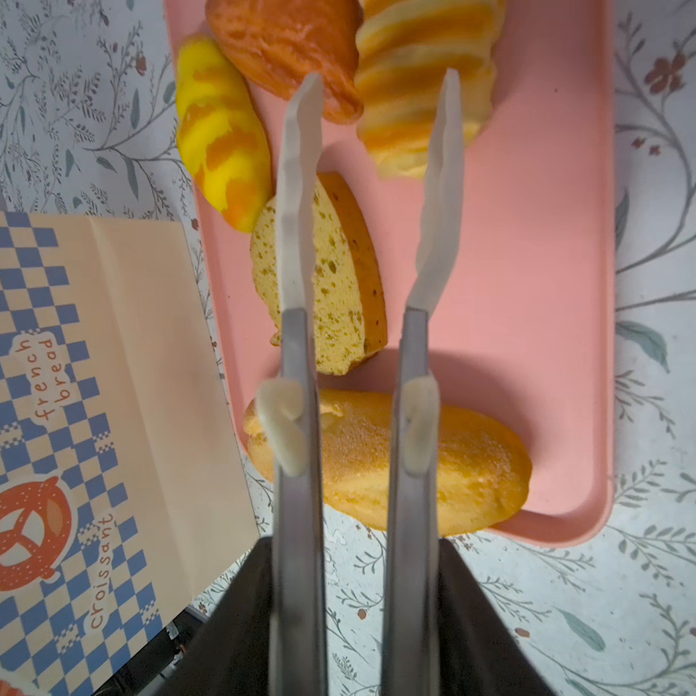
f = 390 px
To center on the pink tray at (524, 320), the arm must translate right.
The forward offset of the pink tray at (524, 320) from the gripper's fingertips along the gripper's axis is 5 in.
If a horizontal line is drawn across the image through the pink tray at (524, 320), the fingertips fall below it.
